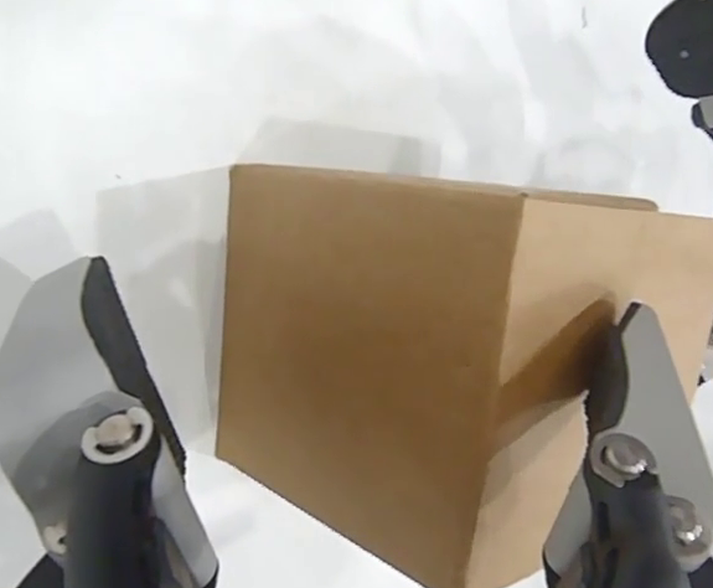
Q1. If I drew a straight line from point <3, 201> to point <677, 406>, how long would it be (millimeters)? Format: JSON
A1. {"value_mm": 129}

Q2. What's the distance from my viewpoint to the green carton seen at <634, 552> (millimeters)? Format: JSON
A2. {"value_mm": null}

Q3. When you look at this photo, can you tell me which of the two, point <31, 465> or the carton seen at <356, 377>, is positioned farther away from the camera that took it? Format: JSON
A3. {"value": "carton seen at <356, 377>"}

